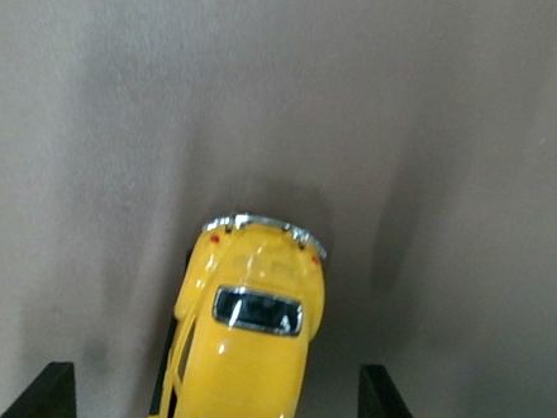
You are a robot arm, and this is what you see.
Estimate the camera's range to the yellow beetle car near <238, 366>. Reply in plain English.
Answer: It's roughly 5.1 in from the lens.
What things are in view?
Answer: A yellow toy car, a plain greyish surface and the two dark tips of your gripper.
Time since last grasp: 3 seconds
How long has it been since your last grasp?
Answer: 3 seconds
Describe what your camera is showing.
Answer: A yellow toy car with a chrome bumper sits on a smooth greyish surface, with dark gripper tips at the bottom corners of the view.
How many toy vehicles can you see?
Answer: Just one
